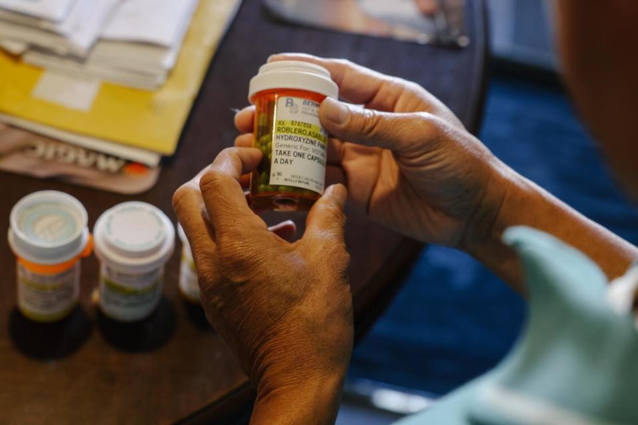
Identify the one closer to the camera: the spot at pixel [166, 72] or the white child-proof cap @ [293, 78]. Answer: the white child-proof cap @ [293, 78]
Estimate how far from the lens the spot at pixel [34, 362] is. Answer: 0.500 m
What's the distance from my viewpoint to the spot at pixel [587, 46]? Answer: 0.307 m
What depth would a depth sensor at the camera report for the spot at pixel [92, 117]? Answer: 0.600 m
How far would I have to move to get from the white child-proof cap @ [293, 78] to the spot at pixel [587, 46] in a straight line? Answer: 0.203 m
